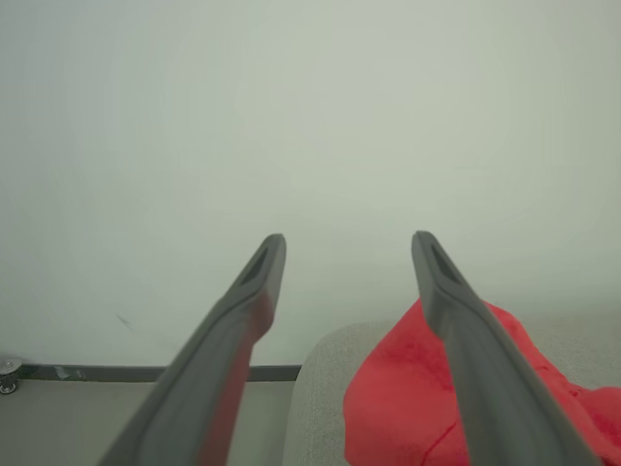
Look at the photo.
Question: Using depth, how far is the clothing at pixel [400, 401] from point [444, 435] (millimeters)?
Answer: I'd say 37 mm.

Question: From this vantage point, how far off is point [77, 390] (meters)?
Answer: Looks like 0.80 m.

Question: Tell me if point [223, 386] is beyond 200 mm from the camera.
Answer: no

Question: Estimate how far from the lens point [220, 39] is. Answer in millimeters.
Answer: Point [220, 39] sits about 527 mm away.

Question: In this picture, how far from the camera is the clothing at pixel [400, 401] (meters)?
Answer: Somewhere near 0.19 m.

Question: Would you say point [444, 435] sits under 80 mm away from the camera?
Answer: no

